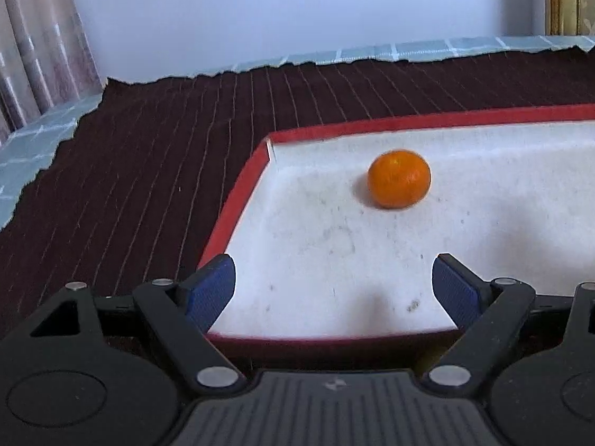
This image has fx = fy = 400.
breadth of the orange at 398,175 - 4 cm.
